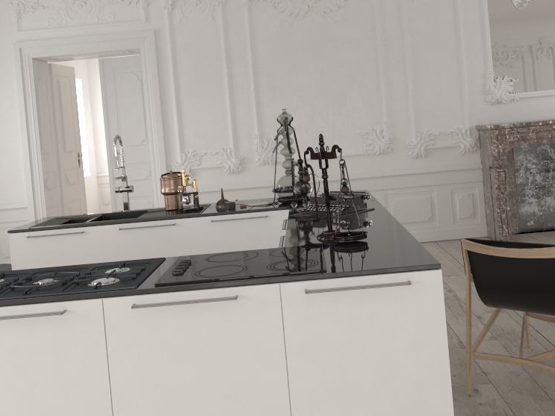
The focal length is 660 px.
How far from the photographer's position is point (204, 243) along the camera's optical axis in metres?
4.46

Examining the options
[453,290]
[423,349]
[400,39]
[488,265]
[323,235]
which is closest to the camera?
[423,349]

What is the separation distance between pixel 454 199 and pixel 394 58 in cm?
169

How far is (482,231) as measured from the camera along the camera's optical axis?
7295mm

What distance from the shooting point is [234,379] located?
2438 millimetres

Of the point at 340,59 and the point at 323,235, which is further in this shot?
the point at 340,59

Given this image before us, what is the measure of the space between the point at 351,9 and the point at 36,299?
18.1 feet

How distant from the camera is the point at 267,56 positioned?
7.16m

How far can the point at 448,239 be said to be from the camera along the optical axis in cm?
732

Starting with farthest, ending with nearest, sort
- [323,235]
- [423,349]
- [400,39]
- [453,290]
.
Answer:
[400,39]
[453,290]
[323,235]
[423,349]

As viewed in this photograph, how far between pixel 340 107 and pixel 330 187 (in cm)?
88

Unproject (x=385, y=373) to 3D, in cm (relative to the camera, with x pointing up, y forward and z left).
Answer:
(-58, 241, -39)

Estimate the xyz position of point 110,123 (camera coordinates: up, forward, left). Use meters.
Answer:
(1.01, 7.88, 2.00)

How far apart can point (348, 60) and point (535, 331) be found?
3873mm

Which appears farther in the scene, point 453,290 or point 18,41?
point 18,41

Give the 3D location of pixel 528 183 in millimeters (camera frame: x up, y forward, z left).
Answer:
(274, 7341, -2814)

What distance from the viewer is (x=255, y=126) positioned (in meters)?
7.25

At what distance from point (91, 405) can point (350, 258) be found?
108 centimetres

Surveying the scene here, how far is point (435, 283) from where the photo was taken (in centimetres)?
237

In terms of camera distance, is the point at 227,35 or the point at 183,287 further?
the point at 227,35

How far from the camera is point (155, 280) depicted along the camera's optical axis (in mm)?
2540

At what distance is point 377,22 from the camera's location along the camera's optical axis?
23.1ft

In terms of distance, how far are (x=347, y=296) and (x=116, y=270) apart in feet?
3.21
